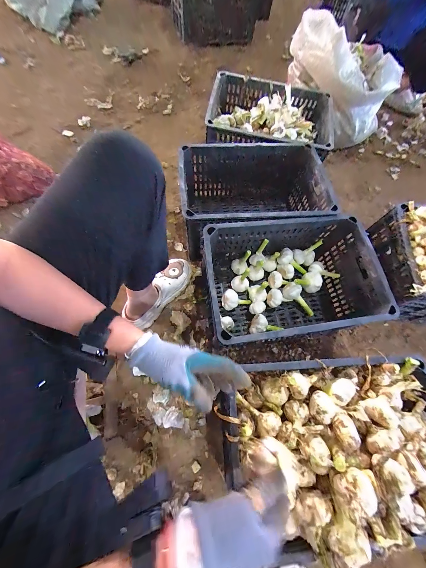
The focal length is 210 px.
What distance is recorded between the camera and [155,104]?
104.3 centimetres

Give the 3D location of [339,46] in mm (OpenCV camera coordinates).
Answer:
(465, -870, 756)

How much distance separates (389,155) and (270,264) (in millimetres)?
971

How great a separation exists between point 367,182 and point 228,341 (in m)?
1.063

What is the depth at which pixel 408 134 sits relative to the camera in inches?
42.29

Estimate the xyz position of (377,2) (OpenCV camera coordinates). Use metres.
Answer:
(0.708, -1.208, 0.885)

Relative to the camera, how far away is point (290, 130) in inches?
30.29

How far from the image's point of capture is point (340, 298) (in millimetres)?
656

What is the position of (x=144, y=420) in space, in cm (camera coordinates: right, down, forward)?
(-19.0, 38.4, 57.6)

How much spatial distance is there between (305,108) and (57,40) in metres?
1.447

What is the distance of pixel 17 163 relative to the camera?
0.747m

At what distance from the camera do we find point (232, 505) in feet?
0.736

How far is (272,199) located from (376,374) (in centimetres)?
69.6

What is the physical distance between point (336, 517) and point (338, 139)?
49.34 inches

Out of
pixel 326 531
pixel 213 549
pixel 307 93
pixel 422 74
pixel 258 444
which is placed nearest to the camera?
pixel 213 549

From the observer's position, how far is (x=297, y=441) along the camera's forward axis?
371 millimetres

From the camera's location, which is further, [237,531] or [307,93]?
[307,93]

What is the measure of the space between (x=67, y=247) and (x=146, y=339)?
84.1 cm

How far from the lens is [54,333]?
0.313m

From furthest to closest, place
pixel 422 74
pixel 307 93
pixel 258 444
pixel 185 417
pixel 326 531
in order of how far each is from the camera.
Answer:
pixel 422 74 → pixel 307 93 → pixel 185 417 → pixel 326 531 → pixel 258 444

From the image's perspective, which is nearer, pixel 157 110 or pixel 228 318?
pixel 228 318

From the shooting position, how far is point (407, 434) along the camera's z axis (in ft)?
1.251

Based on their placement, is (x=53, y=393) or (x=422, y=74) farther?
(x=422, y=74)
